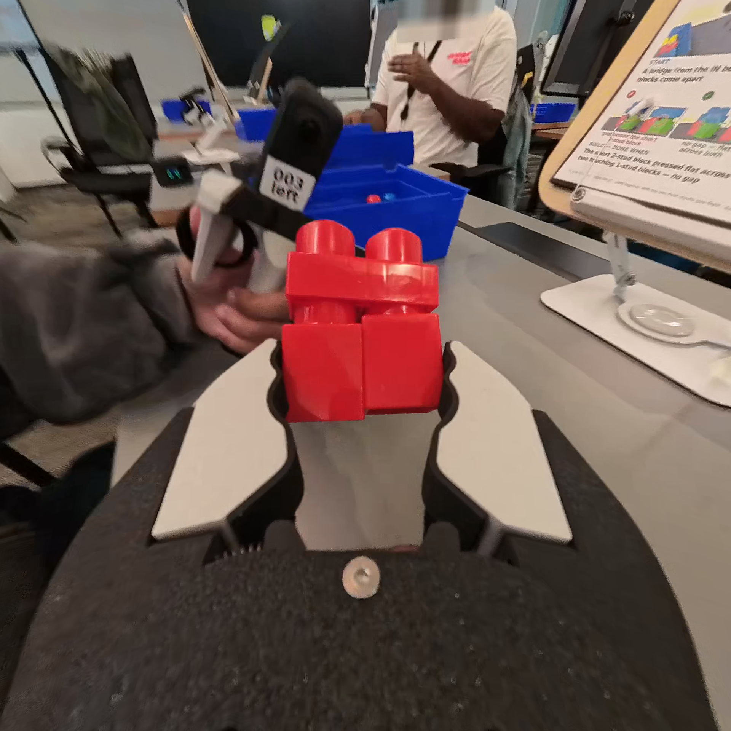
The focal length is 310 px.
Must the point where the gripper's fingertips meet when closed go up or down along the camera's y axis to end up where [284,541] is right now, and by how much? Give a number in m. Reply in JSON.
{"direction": "down", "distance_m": 0.042}

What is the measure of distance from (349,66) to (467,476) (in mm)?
4463

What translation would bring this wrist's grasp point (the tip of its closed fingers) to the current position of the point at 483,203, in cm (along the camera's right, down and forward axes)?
(28.9, -38.7, 60.7)

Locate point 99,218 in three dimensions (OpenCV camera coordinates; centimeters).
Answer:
(-250.3, -138.2, 288.7)

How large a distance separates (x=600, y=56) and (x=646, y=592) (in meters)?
1.290

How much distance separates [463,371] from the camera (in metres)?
0.105

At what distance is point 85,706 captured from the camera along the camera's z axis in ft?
0.123

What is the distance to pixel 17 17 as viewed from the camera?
2.930 meters

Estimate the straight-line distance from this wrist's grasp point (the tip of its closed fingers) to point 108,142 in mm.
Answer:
2730

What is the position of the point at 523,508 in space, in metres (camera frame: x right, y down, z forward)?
(0.033, 0.030, 0.064)

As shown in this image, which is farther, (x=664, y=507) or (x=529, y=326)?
(x=529, y=326)

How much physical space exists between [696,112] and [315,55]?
4.080m

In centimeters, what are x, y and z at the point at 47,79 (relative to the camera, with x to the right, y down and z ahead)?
(-319.2, -286.4, 307.4)

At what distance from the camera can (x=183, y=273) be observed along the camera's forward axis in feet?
0.890

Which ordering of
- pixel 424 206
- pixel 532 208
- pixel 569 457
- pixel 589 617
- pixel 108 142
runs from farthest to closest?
1. pixel 532 208
2. pixel 108 142
3. pixel 424 206
4. pixel 569 457
5. pixel 589 617

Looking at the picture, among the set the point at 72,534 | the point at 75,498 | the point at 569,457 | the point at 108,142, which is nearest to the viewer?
the point at 569,457

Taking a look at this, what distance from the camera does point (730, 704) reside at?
0.146 metres

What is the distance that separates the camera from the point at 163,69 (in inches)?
135.29

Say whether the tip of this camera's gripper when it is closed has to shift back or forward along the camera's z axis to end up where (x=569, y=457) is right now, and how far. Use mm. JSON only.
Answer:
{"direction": "back", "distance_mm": 69}

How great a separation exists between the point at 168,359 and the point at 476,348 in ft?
1.083

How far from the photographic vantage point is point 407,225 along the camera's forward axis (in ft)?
1.440

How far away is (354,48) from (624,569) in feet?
14.801

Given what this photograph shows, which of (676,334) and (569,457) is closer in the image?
(569,457)

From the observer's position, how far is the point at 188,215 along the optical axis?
0.209 m

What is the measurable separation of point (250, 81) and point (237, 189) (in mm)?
2450

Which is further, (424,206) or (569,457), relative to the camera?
(424,206)

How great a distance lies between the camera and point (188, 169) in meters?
0.767
